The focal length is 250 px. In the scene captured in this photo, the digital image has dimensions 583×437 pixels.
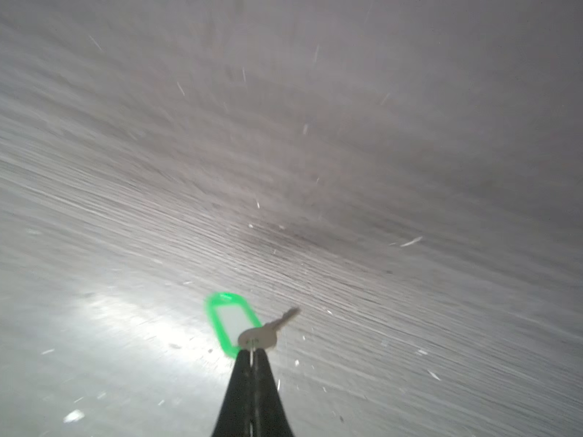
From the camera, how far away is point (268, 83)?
167 mm

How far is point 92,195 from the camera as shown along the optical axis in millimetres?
155

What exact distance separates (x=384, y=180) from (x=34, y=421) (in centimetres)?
30.8

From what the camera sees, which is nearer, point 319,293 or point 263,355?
point 263,355

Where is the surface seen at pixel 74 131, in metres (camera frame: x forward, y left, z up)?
(0.152, 0.154, 0.058)

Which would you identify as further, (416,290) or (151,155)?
(416,290)

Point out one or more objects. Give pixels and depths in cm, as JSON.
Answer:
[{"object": "keys", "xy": [258, 337], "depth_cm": 17.0}]

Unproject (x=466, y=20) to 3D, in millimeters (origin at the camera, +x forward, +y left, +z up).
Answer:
(181, -112, 121)

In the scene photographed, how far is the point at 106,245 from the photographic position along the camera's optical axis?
0.157m

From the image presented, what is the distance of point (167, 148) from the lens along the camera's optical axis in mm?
160

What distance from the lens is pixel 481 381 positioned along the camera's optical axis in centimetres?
19.1

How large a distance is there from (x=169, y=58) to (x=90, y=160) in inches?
3.43

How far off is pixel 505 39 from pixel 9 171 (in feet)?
1.146

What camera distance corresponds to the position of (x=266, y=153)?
0.169m

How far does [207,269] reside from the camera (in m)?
0.166

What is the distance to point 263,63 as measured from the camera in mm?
166

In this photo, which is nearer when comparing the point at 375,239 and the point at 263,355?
the point at 263,355

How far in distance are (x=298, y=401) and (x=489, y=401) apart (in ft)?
0.434
